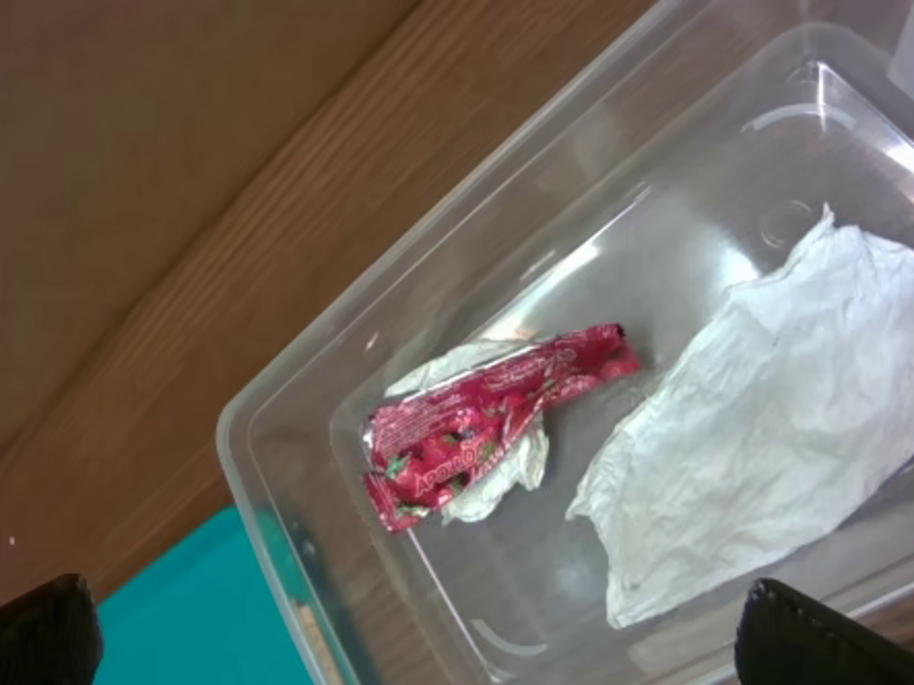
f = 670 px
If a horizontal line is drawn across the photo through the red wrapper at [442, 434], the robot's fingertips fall below it.
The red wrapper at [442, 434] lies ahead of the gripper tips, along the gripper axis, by 202 millimeters.
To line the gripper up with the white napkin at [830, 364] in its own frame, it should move 164 millimeters to the right and 37 millimeters down.
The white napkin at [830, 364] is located 239 millimeters from the end effector's fingertips.
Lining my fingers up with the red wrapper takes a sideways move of 12 millimeters to the right.
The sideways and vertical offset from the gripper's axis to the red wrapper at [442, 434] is 12 millimeters to the right and 87 millimeters down.
